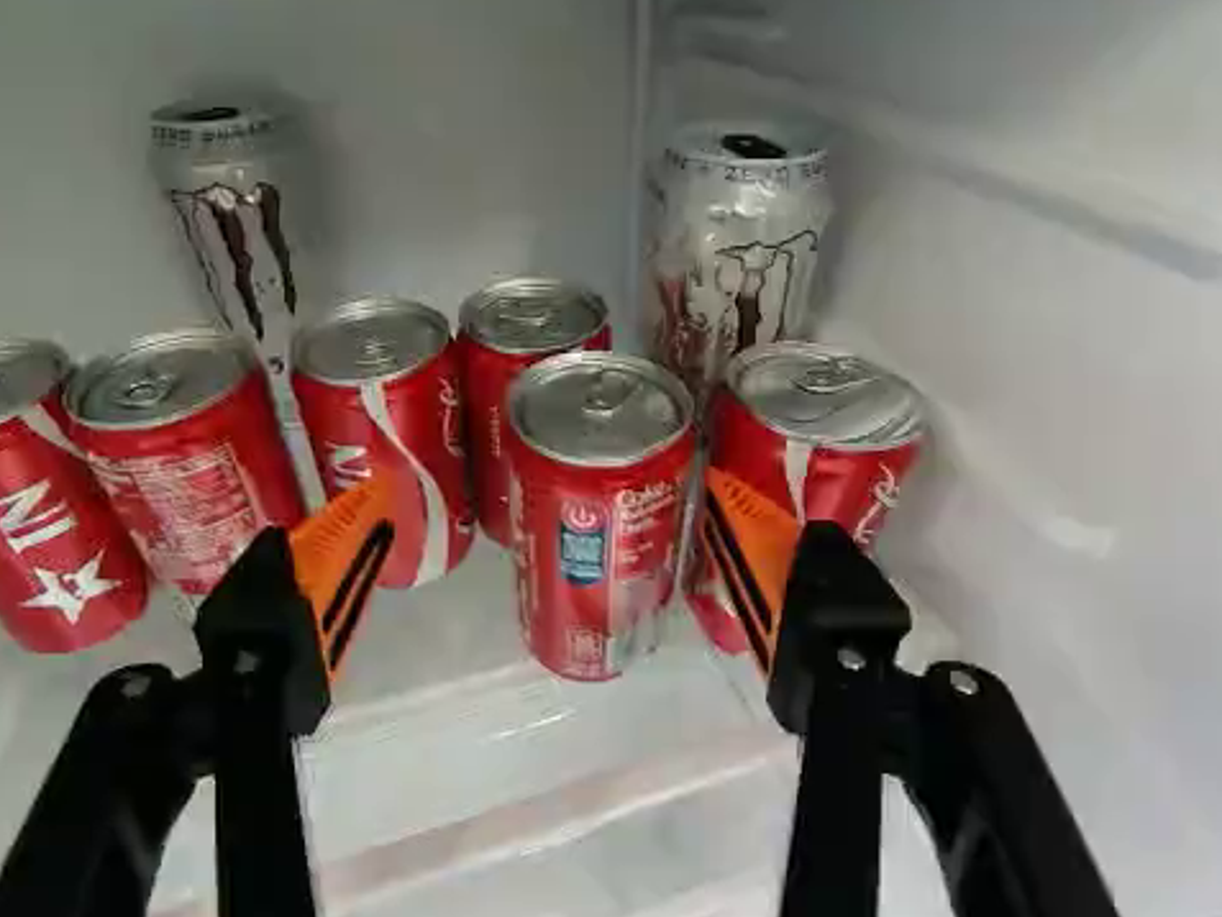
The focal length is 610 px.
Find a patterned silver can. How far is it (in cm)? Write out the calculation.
Location: (739, 201)
Edges: (646, 252), (815, 261)
Apparent size = √((815 − 646)² + (261 − 252)²) = 169 px
Real size ≈ 5.9 cm
Depth = focal length × real size ÷ apparent size = 610 × 5.9 ÷ 169 = 21.3 cm
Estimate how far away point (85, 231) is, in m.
0.300
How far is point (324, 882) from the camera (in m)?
0.164
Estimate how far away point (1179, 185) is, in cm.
13.4
